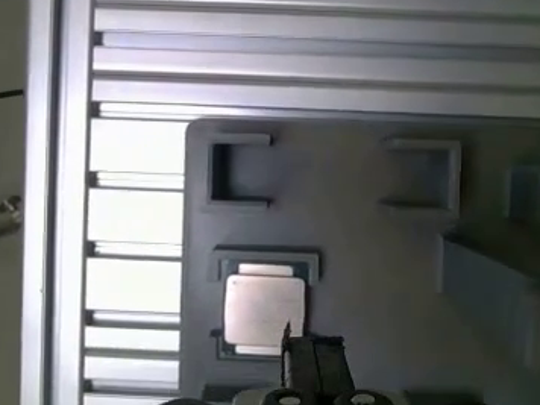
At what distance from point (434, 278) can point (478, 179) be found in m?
0.059

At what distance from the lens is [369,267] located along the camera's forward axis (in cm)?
33.3

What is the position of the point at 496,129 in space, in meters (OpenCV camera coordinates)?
(0.125, -0.040, 0.328)

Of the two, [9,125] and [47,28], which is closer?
[47,28]

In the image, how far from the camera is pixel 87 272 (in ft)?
1.127

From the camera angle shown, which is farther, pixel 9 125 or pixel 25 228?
pixel 9 125

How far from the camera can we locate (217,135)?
29.2 centimetres

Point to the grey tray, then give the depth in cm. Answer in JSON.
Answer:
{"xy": [387, 187], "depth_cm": 33.0}

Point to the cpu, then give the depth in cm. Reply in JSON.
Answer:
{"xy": [266, 311], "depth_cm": 32.1}

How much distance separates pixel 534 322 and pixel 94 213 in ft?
0.777

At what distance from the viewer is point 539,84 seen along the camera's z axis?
33.1 cm

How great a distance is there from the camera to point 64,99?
339 millimetres

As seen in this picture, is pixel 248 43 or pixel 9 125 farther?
pixel 9 125

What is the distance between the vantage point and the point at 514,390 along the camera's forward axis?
1.112ft

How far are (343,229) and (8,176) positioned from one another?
99.7 centimetres

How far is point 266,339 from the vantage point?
0.322m

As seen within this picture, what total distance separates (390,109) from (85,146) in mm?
173

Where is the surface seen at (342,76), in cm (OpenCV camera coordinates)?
(4.0, -7.0, 33.3)

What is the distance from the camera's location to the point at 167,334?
1.131ft
